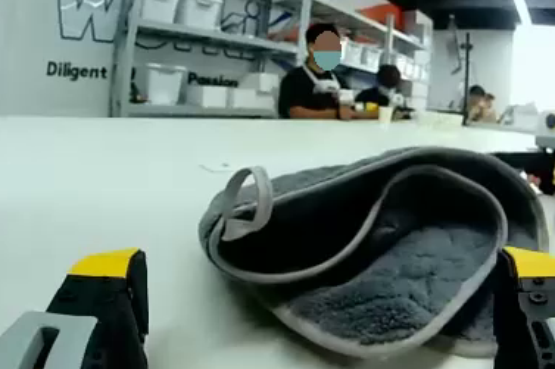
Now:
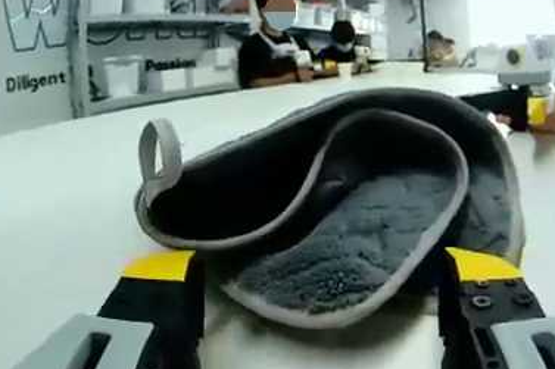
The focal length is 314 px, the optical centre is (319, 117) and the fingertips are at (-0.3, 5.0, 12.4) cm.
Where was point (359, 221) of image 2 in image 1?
[410, 266]
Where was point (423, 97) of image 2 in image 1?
[475, 159]
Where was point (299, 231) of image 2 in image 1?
[353, 269]
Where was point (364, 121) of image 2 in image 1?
[419, 175]
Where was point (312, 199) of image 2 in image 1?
[367, 242]
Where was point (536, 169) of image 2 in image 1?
out of view
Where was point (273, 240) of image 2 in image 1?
[328, 275]
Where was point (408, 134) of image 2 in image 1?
[457, 191]
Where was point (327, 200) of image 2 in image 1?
[380, 244]
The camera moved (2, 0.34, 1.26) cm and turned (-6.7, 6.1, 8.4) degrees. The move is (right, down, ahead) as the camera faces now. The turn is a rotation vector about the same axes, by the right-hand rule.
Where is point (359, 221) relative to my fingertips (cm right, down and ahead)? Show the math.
Same point in image 1: (410, 266)
Lens distortion: too large to triangulate
Depth ≈ 13.1 cm
Right of the camera ≈ 1.7 cm
Down from the camera ≈ 4.5 cm
Offset = (right, down, depth) − fingertips = (1.7, 4.5, 13.1) − (-0.3, 5.0, 12.4) = (2.0, -0.5, 0.7) cm
Between the fingers? maybe
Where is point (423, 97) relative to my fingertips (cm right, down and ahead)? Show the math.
Same point in image 1: (475, 159)
Lens distortion: too large to triangulate
Depth ≈ 17.4 cm
Right of the camera ≈ 6.0 cm
Down from the camera ≈ -1.2 cm
Offset = (right, down, depth) − fingertips = (6.0, -1.2, 17.4) − (-0.3, 5.0, 12.4) = (6.3, -6.2, 5.0) cm
Between the fingers? no
